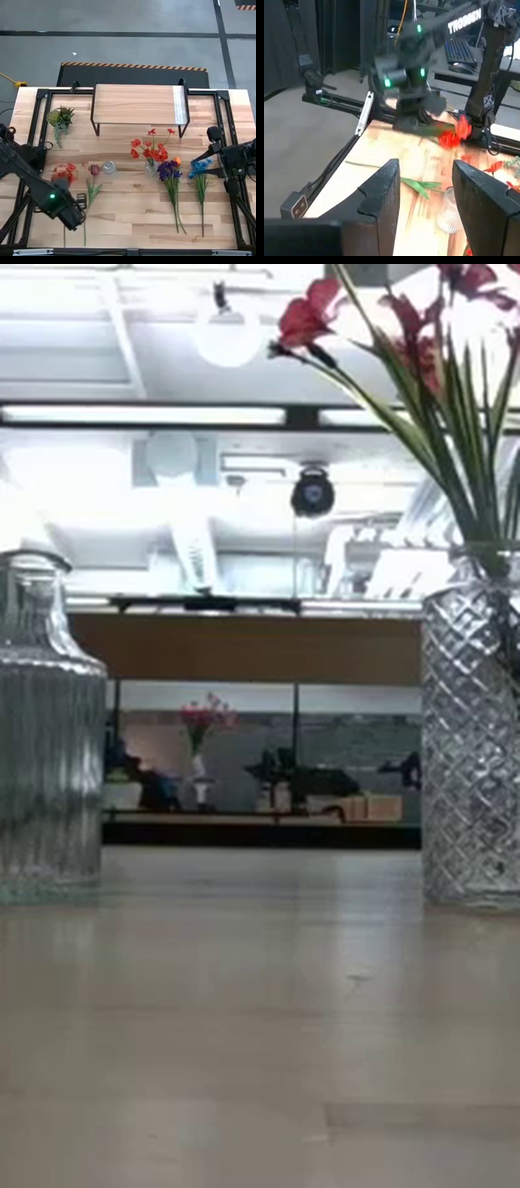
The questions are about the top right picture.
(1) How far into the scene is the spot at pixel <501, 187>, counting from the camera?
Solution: Looks like 2.9 in.
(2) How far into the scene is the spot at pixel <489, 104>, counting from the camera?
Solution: Looks like 27.8 in.
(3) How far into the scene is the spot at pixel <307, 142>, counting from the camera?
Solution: Looks like 76.4 in.
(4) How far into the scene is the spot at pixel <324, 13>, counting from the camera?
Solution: Looks like 97.8 in.
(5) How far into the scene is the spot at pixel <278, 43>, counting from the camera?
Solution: Looks like 89.9 in.
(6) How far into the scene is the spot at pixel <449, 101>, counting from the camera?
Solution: Looks like 104.0 in.
